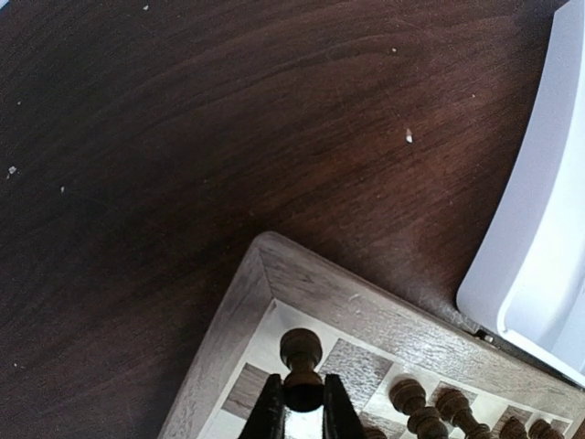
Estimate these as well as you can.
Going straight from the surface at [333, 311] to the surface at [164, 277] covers 9 centimeters.
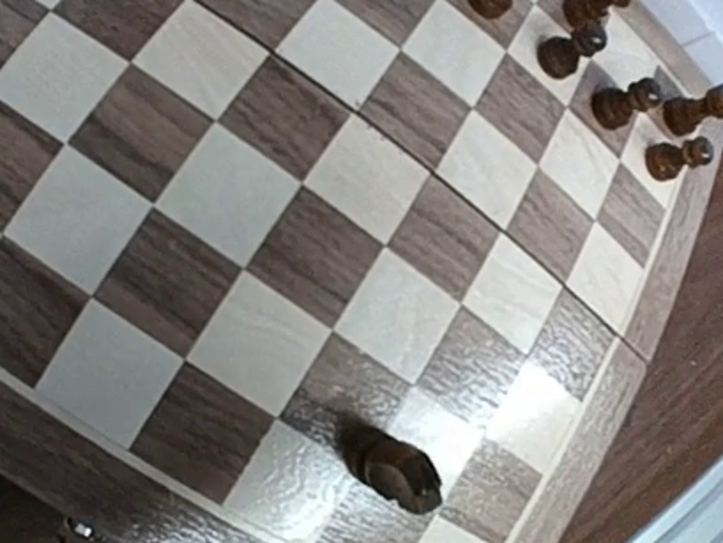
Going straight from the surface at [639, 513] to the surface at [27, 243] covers 27 centimeters.
